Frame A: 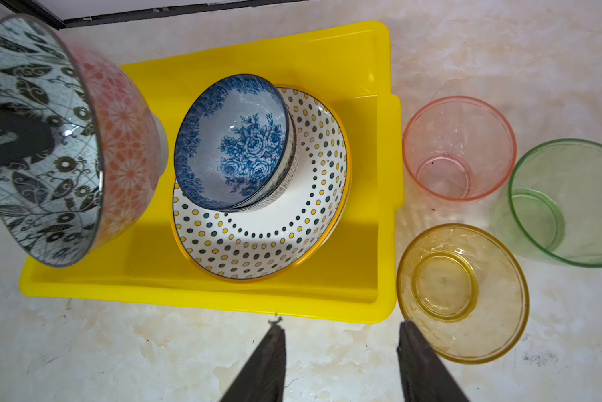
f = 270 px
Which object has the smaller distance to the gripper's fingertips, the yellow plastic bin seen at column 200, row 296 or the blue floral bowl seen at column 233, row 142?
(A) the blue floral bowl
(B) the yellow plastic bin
(B) the yellow plastic bin
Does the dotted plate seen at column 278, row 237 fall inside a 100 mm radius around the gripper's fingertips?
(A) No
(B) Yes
(A) No
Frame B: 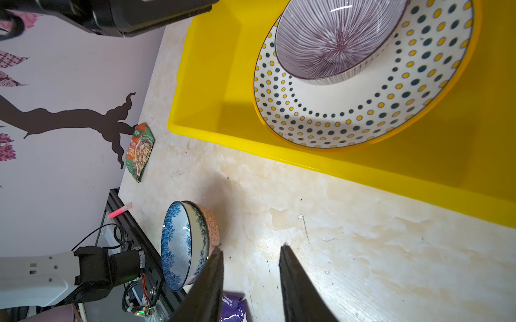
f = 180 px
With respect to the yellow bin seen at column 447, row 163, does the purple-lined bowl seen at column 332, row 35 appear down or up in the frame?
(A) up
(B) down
(A) up
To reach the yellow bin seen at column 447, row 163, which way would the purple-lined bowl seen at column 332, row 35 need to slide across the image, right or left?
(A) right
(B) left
(A) right
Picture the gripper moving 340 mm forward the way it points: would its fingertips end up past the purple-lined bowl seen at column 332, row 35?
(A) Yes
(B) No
(A) Yes
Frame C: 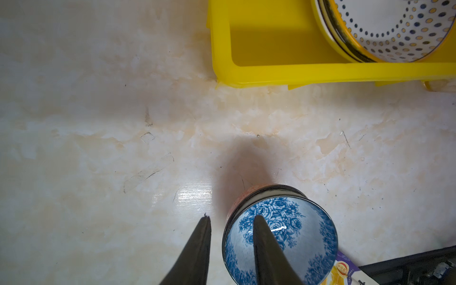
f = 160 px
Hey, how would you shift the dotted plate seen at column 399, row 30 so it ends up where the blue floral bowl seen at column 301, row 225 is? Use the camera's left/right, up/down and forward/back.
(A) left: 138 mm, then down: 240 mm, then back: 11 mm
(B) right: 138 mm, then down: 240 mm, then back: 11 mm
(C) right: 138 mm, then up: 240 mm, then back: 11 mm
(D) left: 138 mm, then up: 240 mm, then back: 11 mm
(A) left: 138 mm, then down: 240 mm, then back: 11 mm
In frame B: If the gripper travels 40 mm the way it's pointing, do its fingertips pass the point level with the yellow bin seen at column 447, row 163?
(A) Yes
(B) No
(B) No
